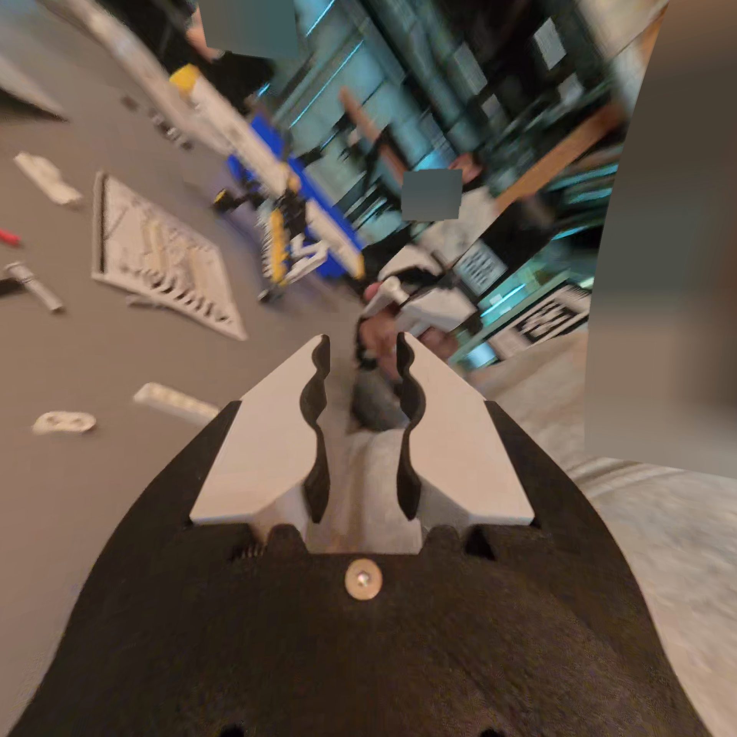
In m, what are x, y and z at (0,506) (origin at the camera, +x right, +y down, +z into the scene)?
(-0.113, 0.042, 0.095)

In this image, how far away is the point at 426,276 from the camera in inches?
9.26

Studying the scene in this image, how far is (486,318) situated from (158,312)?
5.007 m

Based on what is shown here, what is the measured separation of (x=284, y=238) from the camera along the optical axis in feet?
1.184

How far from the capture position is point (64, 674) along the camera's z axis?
43 millimetres

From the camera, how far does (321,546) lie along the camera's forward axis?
0.188 m

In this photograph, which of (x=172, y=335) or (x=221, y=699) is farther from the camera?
(x=172, y=335)

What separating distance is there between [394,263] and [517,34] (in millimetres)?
4602

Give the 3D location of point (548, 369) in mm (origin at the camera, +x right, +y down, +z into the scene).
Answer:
(174, 1, 299)

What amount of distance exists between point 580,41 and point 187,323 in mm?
3183

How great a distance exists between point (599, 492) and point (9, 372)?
292 millimetres

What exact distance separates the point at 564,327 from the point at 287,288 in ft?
2.397

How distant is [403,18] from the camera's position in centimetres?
402.6

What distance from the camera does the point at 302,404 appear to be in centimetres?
9.2

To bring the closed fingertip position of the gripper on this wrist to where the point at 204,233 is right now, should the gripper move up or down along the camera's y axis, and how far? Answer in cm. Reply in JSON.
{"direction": "up", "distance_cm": 13.1}

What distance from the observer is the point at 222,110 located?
315 millimetres

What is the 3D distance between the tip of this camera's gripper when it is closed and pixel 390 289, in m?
0.036

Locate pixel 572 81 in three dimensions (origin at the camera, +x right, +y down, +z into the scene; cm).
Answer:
(154.6, -217.2, 233.8)

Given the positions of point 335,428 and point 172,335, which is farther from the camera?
point 335,428

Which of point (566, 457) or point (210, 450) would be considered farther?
point (566, 457)

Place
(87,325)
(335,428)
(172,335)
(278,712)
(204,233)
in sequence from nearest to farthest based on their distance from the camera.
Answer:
(278,712)
(87,325)
(172,335)
(335,428)
(204,233)

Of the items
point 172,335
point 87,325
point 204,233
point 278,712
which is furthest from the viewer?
point 204,233

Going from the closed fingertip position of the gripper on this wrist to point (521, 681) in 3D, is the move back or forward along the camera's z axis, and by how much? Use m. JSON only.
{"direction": "back", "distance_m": 0.112}

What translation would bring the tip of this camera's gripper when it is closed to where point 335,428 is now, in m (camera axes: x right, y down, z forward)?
(-0.032, 0.073, 0.149)

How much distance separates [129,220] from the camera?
0.778 ft

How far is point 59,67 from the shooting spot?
306mm

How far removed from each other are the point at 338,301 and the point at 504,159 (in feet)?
15.411
